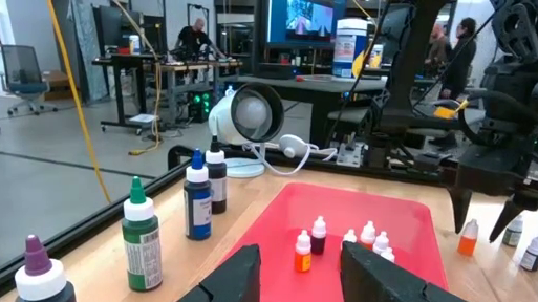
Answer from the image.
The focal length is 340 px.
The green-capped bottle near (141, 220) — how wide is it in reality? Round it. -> Around 3 centimeters, I'd say.
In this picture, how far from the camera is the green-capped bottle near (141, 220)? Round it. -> 32 centimeters from the camera.
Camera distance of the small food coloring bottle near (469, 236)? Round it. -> That's 44 centimeters.
